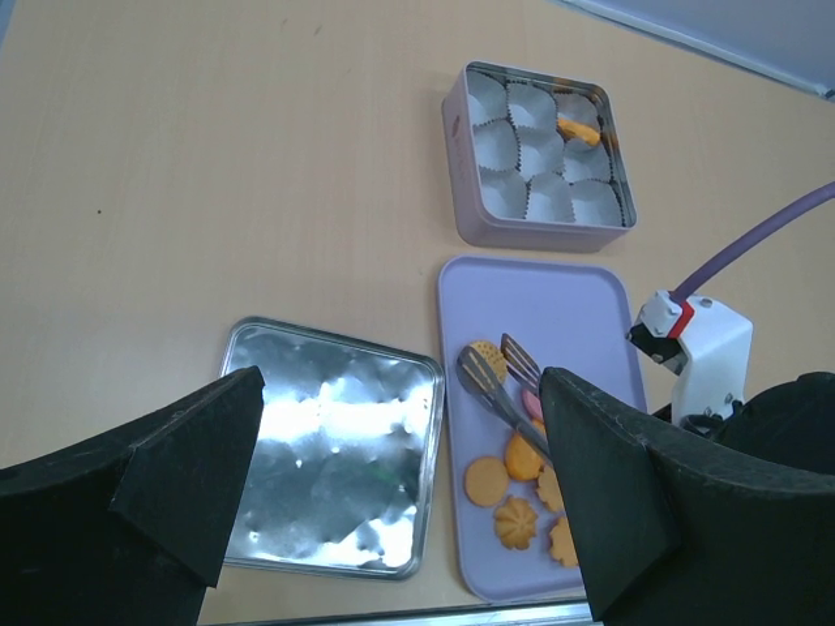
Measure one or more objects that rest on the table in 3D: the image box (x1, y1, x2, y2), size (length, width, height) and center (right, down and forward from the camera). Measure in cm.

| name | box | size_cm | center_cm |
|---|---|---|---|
| square metal tin | [442, 61, 638, 253] | [18.4, 18.2, 4.1] | [12.0, -15.3, 53.8] |

